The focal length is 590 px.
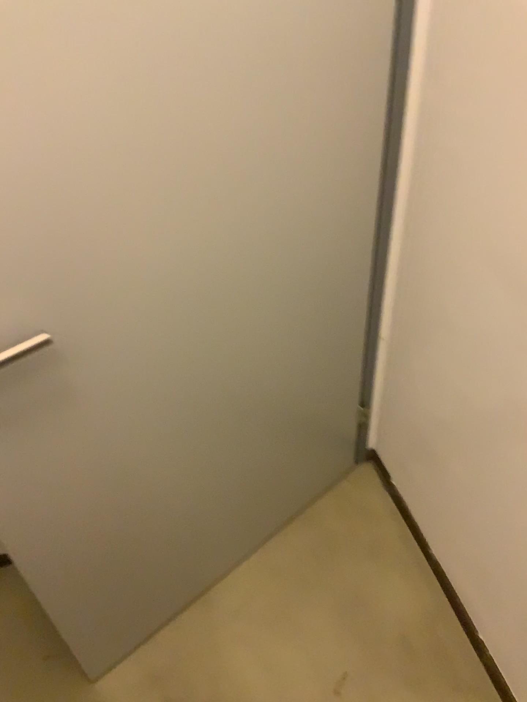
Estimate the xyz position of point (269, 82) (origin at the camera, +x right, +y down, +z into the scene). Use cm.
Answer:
(1, -40, 90)

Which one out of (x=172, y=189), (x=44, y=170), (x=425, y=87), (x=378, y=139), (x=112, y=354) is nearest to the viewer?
(x=44, y=170)

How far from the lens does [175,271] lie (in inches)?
37.7

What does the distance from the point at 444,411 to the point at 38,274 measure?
892 mm

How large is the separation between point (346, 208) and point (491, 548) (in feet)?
2.52

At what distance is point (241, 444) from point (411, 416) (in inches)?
17.5

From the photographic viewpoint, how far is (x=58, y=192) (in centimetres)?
75

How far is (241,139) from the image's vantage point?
3.00 ft

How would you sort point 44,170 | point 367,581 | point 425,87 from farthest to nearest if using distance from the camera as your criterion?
point 367,581 > point 425,87 > point 44,170

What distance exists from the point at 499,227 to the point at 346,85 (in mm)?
356

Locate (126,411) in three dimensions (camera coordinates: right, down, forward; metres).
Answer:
(-0.24, 0.12, 1.04)

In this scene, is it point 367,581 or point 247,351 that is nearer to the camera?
point 247,351

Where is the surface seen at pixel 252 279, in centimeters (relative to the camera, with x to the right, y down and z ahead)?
(-2, -12, 109)

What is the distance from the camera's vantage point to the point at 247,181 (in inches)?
38.0

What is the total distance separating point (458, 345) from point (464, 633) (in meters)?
0.74

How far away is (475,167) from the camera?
3.22 ft

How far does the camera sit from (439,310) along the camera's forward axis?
1199 millimetres

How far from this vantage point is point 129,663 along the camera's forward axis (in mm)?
1412

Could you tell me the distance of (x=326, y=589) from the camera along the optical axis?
1.54 m

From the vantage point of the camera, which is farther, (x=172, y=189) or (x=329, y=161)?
(x=329, y=161)

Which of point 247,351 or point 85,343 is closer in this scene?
point 85,343

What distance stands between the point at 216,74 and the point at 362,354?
869 millimetres

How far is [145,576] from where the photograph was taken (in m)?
1.33
